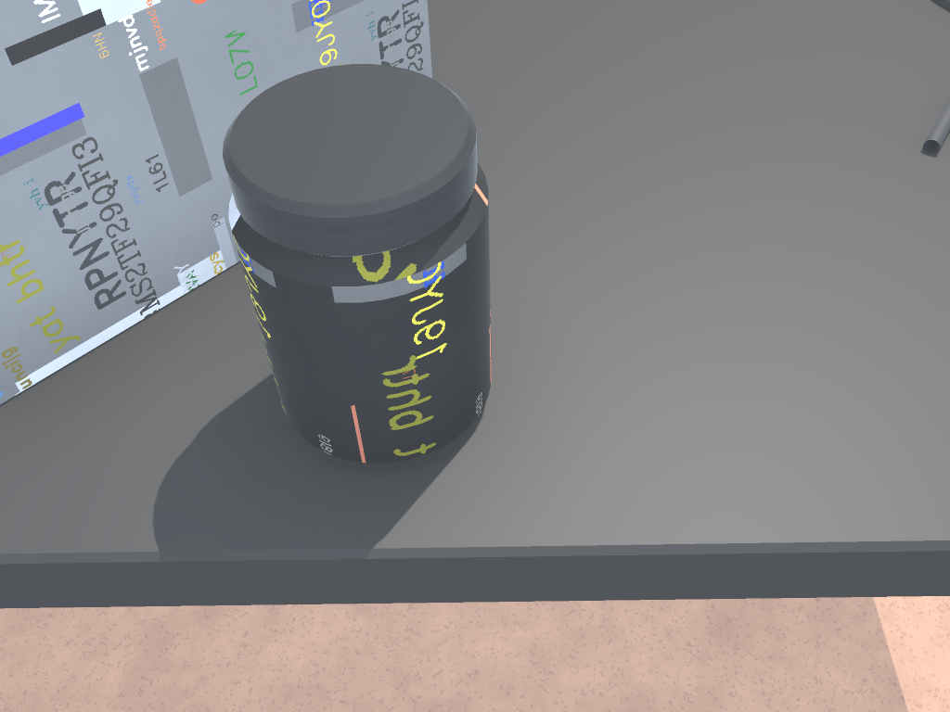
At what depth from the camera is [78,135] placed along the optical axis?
0.260 metres

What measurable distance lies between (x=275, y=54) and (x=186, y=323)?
9.1 centimetres

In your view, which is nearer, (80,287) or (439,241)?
(439,241)

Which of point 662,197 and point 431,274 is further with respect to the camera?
point 662,197

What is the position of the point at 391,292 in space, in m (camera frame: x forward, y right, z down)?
(0.216, -0.019, -0.015)

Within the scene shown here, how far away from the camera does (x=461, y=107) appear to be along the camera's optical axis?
0.223m

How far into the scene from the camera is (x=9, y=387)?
0.288 m

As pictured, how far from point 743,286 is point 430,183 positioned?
150mm

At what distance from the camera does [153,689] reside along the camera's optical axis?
95.4cm

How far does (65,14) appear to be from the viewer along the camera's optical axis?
0.239 m

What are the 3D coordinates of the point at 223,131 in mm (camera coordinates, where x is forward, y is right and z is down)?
(294, -79, -70)

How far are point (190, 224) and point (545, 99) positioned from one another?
0.163m

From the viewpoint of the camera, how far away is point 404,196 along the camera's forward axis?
0.666 ft

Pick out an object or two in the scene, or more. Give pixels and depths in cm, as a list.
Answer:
- jar [365, 256]: 21.2 cm

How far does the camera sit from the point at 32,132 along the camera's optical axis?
9.83 inches

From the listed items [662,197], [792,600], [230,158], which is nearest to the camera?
[230,158]

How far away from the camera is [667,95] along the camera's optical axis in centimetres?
39.1

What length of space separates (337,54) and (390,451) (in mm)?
138
